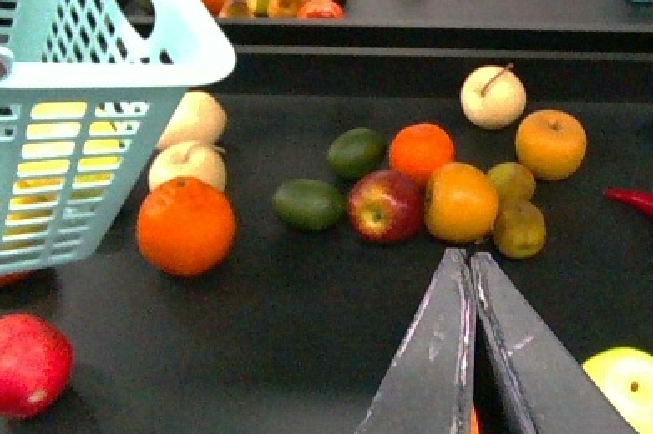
| depth of the red apple at 383,197 (centimeters) | 69 |
| the red apple at 383,197_width (centimeters) | 8 |
